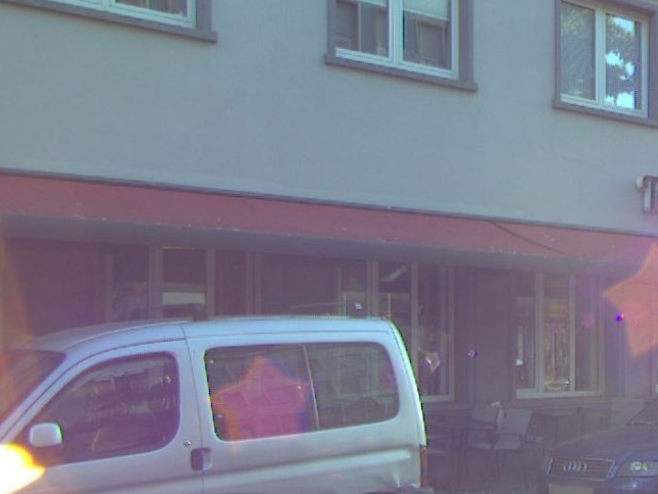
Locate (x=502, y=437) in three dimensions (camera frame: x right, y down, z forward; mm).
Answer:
(1963, 2083, 11200)

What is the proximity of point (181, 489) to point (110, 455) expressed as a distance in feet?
1.39

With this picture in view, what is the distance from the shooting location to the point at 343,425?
6.33 metres

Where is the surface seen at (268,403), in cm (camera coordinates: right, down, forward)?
(-38, 98, 665)

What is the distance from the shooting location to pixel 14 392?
546 centimetres

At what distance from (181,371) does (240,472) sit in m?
0.66

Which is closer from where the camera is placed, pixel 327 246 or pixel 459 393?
pixel 327 246

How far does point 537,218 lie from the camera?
41.9 feet

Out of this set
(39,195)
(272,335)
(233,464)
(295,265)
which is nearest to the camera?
(233,464)

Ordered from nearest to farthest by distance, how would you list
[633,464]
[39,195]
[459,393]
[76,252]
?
[633,464] < [39,195] < [76,252] < [459,393]

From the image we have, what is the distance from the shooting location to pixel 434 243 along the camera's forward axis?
32.3 ft

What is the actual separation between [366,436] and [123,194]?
13.5ft

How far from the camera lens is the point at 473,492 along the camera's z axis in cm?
1023

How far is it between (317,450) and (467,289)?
646cm

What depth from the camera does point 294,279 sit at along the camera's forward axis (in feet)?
36.9

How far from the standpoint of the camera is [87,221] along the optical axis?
8.32m

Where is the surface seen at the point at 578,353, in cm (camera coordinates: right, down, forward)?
(356, 145, 1396)

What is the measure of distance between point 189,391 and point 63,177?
15.5 ft

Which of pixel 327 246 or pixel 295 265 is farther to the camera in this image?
pixel 295 265

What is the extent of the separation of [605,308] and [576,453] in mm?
5794

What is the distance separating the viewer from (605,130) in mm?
13685

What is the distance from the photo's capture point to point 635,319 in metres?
13.8

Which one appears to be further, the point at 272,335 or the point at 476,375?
the point at 476,375
